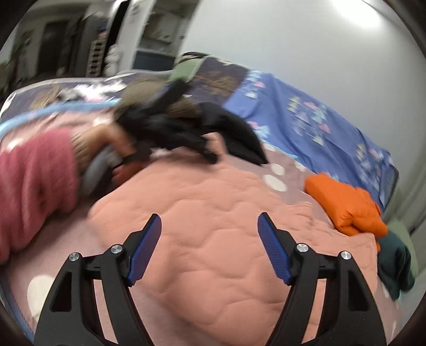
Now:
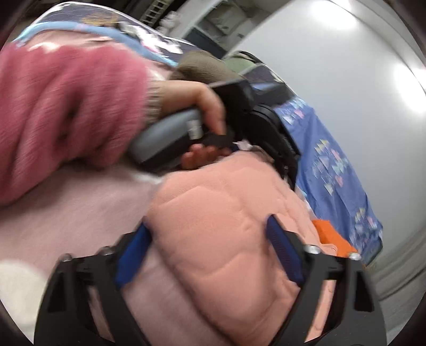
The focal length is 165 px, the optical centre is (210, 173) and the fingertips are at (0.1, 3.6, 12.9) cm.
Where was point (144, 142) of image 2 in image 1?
[85, 183]
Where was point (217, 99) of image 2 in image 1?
[119, 129]
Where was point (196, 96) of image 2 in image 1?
[104, 135]
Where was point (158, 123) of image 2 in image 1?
[89, 166]
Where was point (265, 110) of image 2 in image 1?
[156, 119]
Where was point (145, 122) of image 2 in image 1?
[82, 169]
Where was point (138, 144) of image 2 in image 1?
[83, 185]
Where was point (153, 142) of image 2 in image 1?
[90, 181]
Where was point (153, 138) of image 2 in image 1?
[89, 178]
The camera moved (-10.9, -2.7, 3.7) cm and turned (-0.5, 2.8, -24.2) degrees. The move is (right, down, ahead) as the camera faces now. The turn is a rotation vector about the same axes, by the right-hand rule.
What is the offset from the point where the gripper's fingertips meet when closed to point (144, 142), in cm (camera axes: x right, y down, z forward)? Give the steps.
Same point in image 1: (85, 183)
Lens distortion: too large to triangulate
Depth by eye ≈ 12.9 cm
Right of the camera ≈ -5.6 cm
Down from the camera ≈ -2.6 cm
From the fingertips = (right, down, depth) - fingertips = (-5.6, -2.6, 12.9) - (0.1, 3.6, 12.9) = (-5.7, -6.2, 0.0) cm
Between the fingers? no
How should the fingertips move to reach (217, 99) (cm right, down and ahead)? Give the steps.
Same point in image 1: (119, 129)
Lens distortion: too large to triangulate
Depth by eye ≈ 15.7 cm
Right of the camera ≈ 0.8 cm
Down from the camera ≈ -7.5 cm
From the fingertips = (right, down, depth) - fingertips = (0.8, -7.5, 15.7) - (0.1, 3.6, 12.9) = (0.7, -11.1, 2.8) cm
Between the fingers? no
